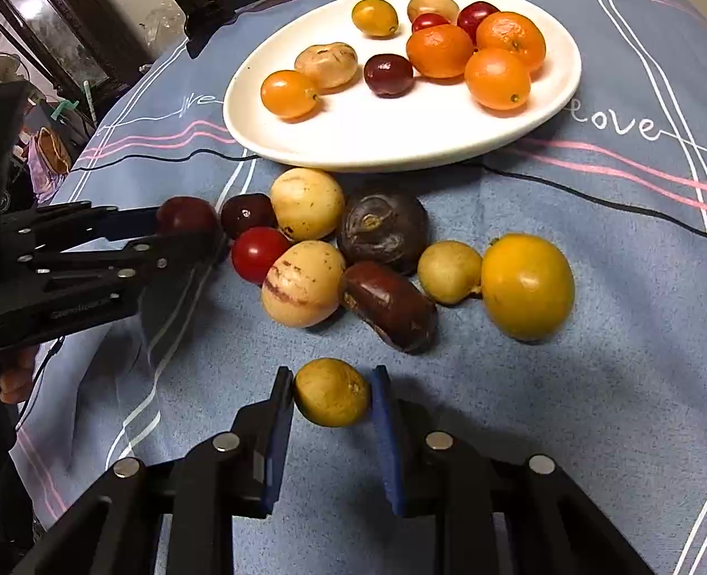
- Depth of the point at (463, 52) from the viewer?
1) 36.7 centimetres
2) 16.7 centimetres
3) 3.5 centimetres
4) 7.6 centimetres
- 2
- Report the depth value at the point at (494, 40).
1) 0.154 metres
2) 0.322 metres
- 1
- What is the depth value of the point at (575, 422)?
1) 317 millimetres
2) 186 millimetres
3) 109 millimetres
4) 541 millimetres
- 3
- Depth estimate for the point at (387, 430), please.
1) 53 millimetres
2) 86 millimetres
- 2
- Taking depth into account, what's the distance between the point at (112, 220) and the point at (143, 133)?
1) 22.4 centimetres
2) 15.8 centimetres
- 1
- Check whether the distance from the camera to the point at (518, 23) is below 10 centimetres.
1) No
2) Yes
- 1
